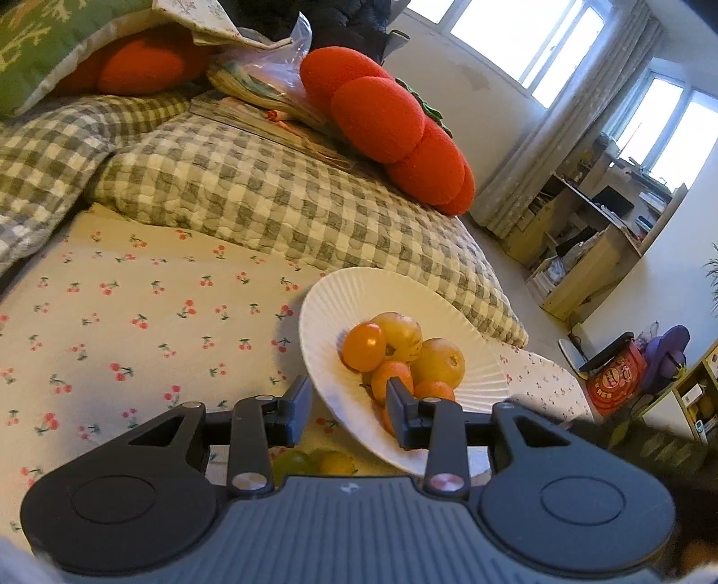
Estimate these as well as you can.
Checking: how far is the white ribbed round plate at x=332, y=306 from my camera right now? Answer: 27.7cm
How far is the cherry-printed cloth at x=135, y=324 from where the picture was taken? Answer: 21.2cm
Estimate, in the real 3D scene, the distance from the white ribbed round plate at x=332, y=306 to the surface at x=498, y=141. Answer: 239.4cm
